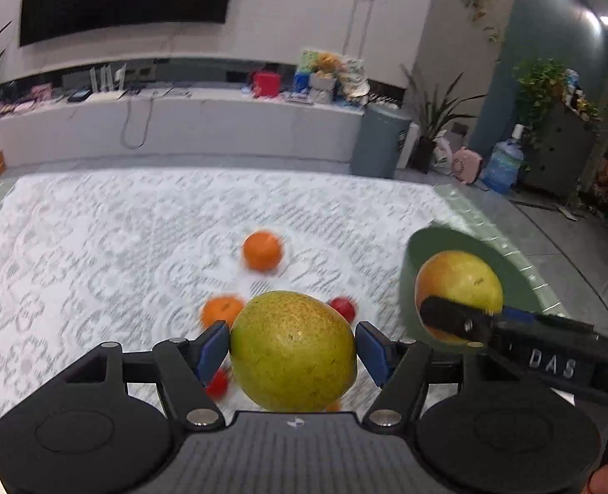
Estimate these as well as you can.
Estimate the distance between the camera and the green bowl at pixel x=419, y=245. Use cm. 36.1
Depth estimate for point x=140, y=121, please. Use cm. 129.7
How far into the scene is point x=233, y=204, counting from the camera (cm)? 46.8
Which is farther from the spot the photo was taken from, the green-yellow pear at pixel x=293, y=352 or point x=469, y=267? point x=469, y=267
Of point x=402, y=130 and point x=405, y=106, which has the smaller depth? point x=402, y=130
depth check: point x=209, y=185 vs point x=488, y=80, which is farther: point x=488, y=80
